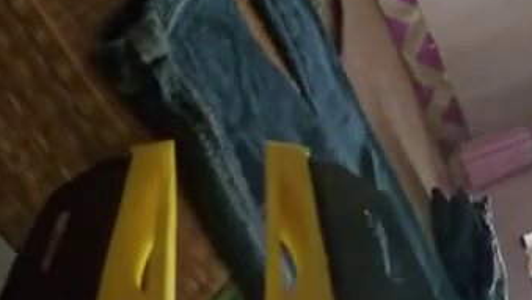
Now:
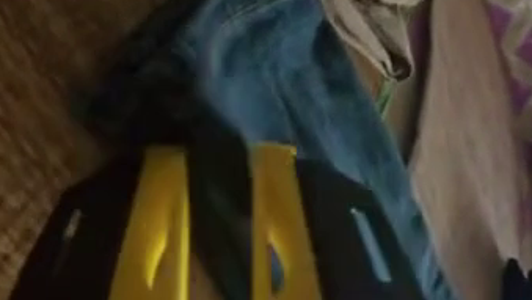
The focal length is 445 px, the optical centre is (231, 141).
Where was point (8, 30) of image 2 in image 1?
out of view
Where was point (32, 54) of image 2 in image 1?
out of view
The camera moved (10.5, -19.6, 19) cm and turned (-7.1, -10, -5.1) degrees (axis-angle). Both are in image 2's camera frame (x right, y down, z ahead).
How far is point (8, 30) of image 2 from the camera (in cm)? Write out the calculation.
Same point in image 1: out of view, so can't triangulate
Depth by eye ≈ 15.5 cm
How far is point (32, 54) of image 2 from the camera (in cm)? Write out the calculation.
Same point in image 1: out of view, so can't triangulate
Depth by eye ≈ 16.1 cm
